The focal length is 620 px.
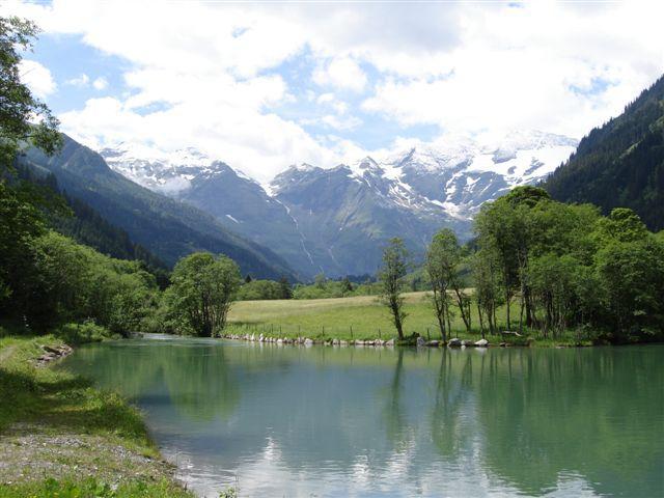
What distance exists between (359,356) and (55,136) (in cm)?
5158

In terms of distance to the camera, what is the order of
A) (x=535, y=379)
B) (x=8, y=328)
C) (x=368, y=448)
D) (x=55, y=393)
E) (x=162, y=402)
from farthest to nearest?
(x=8, y=328) → (x=535, y=379) → (x=162, y=402) → (x=55, y=393) → (x=368, y=448)

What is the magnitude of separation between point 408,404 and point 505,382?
13.3m

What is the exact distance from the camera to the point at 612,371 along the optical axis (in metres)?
56.1

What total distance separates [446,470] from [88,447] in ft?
44.1

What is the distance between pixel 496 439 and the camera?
3000 cm

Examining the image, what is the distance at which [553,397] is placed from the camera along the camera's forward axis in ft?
139

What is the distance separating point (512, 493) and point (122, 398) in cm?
2482

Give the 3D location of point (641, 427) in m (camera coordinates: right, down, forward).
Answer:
(16.00, 9.25, 31.95)

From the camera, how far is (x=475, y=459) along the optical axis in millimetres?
26141

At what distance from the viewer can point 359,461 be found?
2600 cm

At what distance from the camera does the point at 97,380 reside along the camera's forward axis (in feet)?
157

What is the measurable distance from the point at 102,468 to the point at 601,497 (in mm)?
16315

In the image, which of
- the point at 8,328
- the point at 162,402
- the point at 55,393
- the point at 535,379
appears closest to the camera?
the point at 55,393

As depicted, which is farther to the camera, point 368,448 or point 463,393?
point 463,393

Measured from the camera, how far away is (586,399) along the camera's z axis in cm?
4125

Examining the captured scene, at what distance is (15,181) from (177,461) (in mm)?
23404

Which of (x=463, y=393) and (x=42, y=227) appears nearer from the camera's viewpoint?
(x=42, y=227)

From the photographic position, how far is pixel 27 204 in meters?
32.9

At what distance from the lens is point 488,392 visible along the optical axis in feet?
149

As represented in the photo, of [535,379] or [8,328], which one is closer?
[535,379]

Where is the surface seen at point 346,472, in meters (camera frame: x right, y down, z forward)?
(0.55, 8.75, 24.19)

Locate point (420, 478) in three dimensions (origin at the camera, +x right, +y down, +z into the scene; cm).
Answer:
(333, 863, 2322)
